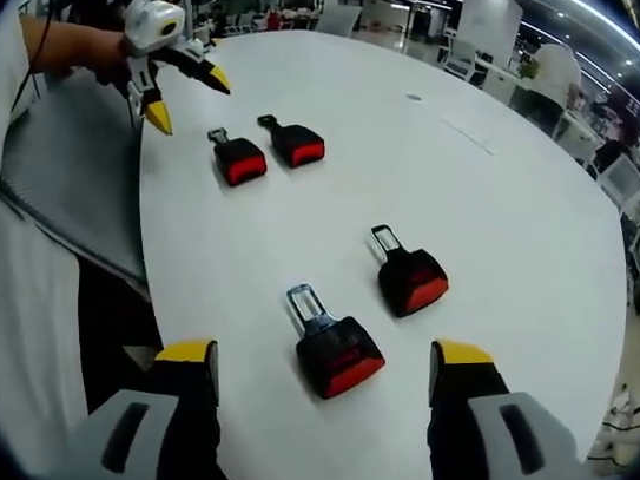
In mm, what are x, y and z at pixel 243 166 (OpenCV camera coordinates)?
(-89, -85, 274)

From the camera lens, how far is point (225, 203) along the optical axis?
269mm

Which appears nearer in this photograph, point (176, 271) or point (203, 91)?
point (176, 271)

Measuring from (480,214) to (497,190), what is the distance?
11.0cm

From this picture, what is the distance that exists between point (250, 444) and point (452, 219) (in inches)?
12.44

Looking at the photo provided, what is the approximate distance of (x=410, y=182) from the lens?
12.76 inches

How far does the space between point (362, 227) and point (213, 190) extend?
0.181m

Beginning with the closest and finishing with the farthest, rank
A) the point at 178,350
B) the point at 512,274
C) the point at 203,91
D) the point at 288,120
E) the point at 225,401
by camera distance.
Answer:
the point at 178,350
the point at 225,401
the point at 512,274
the point at 288,120
the point at 203,91

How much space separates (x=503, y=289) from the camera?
22.6 cm

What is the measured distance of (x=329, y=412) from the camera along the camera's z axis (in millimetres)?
150

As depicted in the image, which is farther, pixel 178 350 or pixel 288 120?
pixel 288 120

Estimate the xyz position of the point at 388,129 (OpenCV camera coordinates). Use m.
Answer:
(0.129, -0.207, 0.425)

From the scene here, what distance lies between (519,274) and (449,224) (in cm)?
11.8

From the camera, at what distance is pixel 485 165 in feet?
1.314

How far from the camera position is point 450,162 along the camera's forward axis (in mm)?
381

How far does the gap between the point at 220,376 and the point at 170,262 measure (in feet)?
0.403

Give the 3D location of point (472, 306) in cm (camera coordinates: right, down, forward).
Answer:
(15.3, 6.6, 21.2)

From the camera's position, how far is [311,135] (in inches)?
12.32

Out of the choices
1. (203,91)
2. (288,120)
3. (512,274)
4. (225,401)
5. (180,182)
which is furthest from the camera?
(203,91)

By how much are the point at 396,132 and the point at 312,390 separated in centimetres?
43.2

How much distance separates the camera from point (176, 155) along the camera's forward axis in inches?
12.88

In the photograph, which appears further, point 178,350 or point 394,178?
point 394,178

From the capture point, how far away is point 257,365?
0.552 ft
